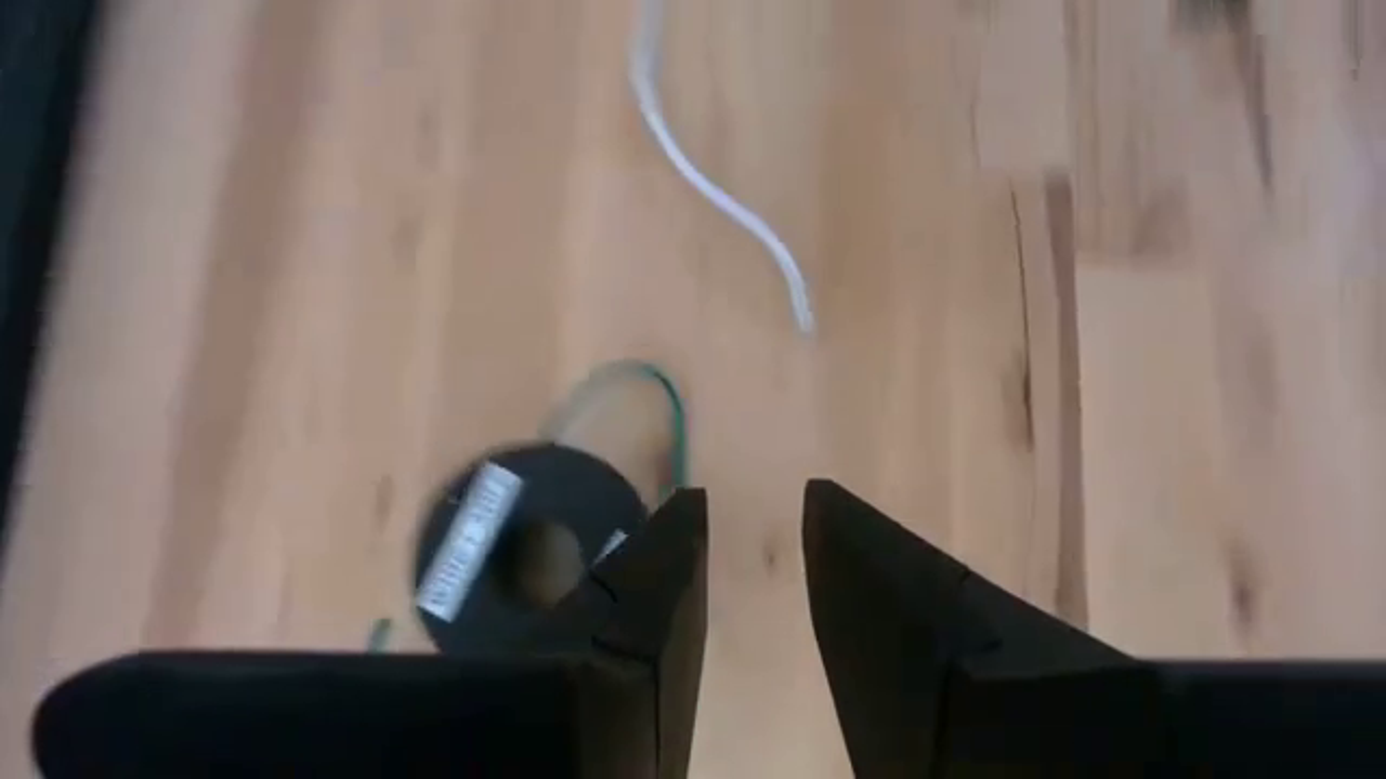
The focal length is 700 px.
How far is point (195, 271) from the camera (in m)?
0.243
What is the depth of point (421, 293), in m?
0.241
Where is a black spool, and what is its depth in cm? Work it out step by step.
Pixel: (574, 494)
Endpoints: (424, 625), (593, 456)
Size in pixels = sqrt((593 - 424)^2 + (625 - 456)^2) = 239 px
Real size ≈ 6.3 cm
Distance = focal length * real size / size in pixels = 700 * 6.3 / 239 = 18.5 cm
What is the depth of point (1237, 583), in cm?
22.3
